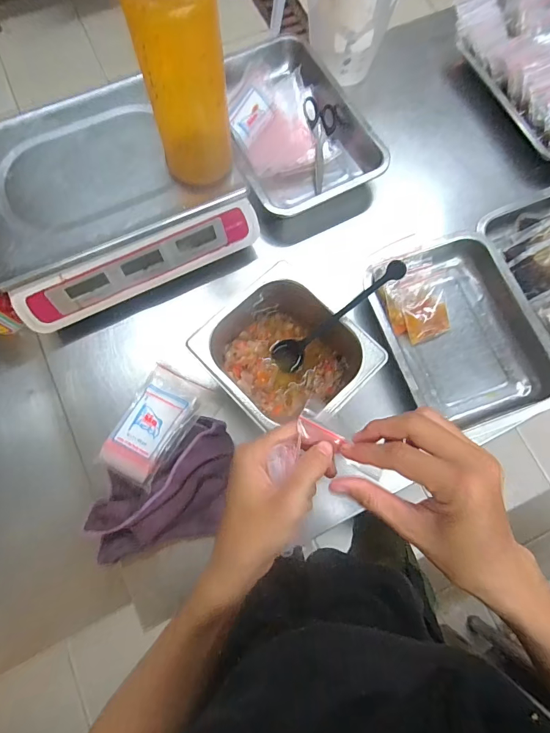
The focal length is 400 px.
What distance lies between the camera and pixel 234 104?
60.2 cm

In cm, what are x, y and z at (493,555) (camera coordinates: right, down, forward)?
(12.8, 11.1, 23.2)

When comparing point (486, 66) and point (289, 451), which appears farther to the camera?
point (486, 66)

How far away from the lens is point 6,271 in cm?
45.6

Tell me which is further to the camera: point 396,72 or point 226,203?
point 396,72

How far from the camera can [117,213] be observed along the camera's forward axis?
19.48 inches

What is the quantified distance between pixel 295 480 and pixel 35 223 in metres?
0.455

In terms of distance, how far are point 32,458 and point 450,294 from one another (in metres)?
0.649

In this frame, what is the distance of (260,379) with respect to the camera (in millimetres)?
499

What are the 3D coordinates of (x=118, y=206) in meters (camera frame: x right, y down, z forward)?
(-0.197, -0.201, 0.500)

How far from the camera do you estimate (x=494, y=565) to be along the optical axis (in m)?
0.233

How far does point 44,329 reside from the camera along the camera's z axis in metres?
0.517

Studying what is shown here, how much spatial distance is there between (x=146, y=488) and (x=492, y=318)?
50.7 cm

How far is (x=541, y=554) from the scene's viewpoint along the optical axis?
1304mm

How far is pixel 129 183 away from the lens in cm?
51.0

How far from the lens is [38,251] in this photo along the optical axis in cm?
47.1

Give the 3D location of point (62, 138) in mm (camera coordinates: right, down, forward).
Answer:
(-275, -294, 511)

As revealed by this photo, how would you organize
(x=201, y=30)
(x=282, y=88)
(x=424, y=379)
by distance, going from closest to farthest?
(x=201, y=30), (x=424, y=379), (x=282, y=88)

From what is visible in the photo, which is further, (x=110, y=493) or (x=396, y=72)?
(x=396, y=72)

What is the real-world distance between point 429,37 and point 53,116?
2.053ft

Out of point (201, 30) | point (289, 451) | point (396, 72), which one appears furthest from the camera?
point (396, 72)

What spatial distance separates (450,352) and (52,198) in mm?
556

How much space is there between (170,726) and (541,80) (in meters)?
0.868
